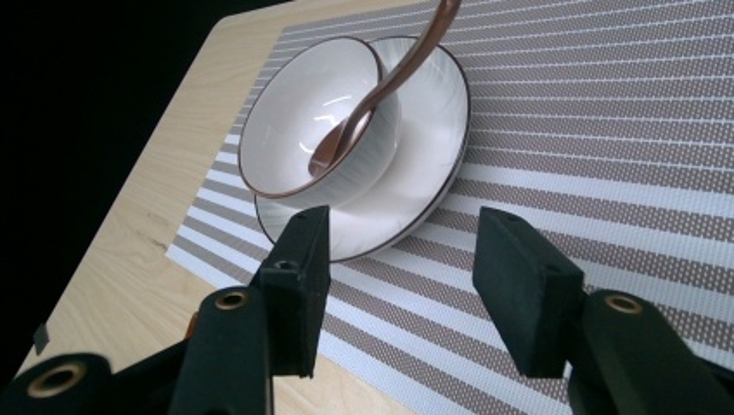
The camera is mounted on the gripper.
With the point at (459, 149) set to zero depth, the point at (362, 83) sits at 4.0 cm.
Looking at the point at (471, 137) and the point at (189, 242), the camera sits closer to the point at (471, 137).
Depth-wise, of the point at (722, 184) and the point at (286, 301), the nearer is the point at (286, 301).
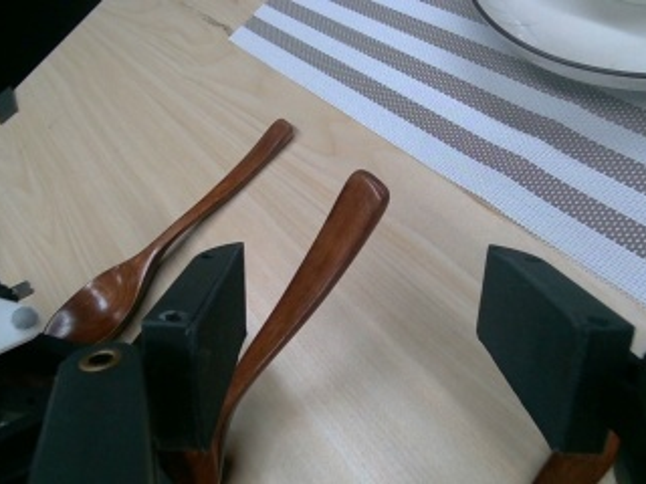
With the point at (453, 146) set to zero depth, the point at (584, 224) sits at -3.7 cm.
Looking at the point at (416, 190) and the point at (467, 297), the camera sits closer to the point at (467, 297).
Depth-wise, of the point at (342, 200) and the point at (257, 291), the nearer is the point at (342, 200).
